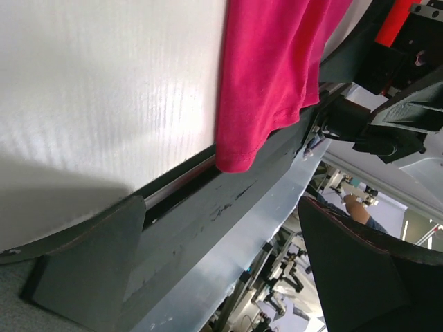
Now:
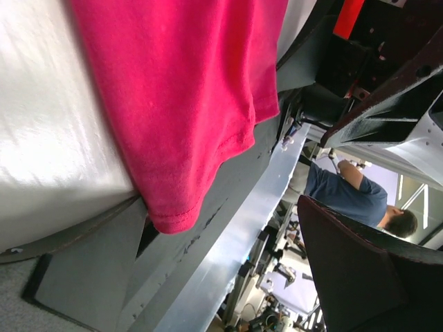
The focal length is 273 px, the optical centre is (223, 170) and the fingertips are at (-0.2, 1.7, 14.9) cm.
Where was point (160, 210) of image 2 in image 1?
[230, 146]
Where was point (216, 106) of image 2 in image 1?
[281, 77]
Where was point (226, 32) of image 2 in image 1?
[303, 19]
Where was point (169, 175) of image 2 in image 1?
[248, 114]
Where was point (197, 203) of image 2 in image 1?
[255, 150]
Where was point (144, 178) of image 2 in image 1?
[228, 113]
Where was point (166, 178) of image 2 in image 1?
[244, 116]
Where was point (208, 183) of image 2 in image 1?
[262, 141]
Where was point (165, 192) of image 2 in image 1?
[239, 129]
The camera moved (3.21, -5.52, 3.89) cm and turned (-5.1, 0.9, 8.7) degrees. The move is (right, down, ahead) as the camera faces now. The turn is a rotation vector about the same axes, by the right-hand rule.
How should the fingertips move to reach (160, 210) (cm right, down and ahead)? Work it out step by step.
In image 1: (230, 146)
Lens distortion: small
With the camera's turn undone = (230, 146) rotated by (5.1, -0.9, -8.7) degrees = (220, 121)
Shift in y = 121 - 210 = -89 px
Pixels from centre = 121 - 170 = -49 px
Depth = (focal length * move down - pixels from centre * move ahead) / shift = (273 * (-5.52) - (-49) * 3.89) / (-89) = (-1506.96 - (-190.61)) / (-89) = -1316.35 / (-89) = 14.8 cm
Right of the camera = (x - centre x) * depth / focal length = (160 - 223) * 14.8 / 273 = -3.4 cm
Down from the camera = (y - centre y) * depth / focal length = (210 - 170) * 14.8 / 273 = 2.2 cm
Offset = (right, down, depth) - fingertips = (-3.4, 2.2, 14.8) - (-0.2, 1.7, 14.9) = (-3.2, 0.5, -0.1) cm
Between the fingers? maybe
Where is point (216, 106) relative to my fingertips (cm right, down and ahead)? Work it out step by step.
In image 1: (281, 77)
Lens distortion: small
With the camera's turn undone = (281, 77) rotated by (5.1, -0.9, -8.7) degrees = (261, 42)
Shift in y = 42 - 106 = -64 px
Pixels from centre = 42 - 170 = -128 px
Depth = (focal length * move down - pixels from centre * move ahead) / shift = (273 * (-5.52) - (-128) * 3.89) / (-64) = (-1506.96 - (-497.92)) / (-64) = -1009.04 / (-64) = 15.8 cm
Right of the camera = (x - centre x) * depth / focal length = (216 - 223) * 15.8 / 273 = -0.4 cm
Down from the camera = (y - centre y) * depth / focal length = (106 - 170) * 15.8 / 273 = -3.7 cm
Offset = (right, down, depth) - fingertips = (-0.4, -3.7, 15.8) - (-0.2, 1.7, 14.9) = (-0.2, -5.4, 0.9) cm
Between the fingers? no
